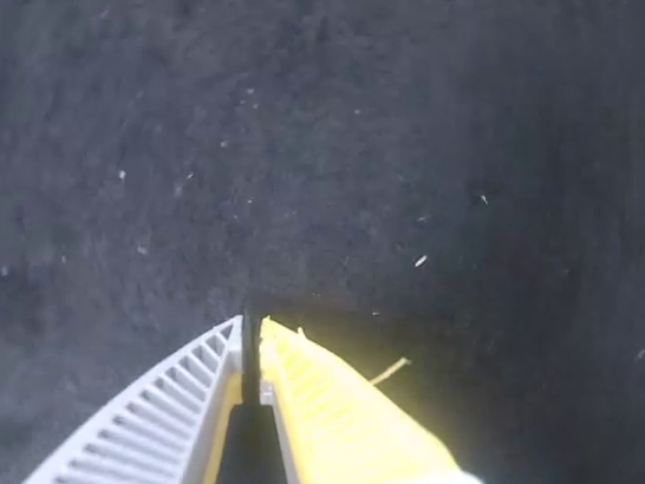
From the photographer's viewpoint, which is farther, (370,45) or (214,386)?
(370,45)

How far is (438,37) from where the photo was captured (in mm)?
147

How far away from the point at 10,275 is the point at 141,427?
0.06 meters

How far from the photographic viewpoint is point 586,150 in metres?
0.15

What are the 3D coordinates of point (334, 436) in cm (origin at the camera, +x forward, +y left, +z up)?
(9.4, -0.2, -3.4)

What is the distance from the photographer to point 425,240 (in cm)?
14.2

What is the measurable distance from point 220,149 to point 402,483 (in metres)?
0.09

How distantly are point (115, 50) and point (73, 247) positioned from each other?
2.04 inches

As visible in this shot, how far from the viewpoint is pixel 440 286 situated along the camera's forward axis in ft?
0.46

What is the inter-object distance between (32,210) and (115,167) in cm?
2.3

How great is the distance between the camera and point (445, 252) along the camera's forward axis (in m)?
0.14

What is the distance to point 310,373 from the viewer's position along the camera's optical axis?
4.35 inches

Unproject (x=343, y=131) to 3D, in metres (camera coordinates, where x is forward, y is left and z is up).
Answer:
(0.142, -0.005, 0.029)

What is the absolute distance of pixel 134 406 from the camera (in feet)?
0.32

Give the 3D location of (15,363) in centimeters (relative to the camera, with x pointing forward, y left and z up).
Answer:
(12.8, 7.4, -2.9)

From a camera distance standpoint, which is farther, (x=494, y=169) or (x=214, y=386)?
(x=494, y=169)

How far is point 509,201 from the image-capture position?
14.5 cm

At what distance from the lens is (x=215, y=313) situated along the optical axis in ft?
0.44

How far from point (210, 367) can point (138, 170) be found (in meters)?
0.05

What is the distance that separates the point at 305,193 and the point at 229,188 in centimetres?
2.0

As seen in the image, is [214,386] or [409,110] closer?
[214,386]
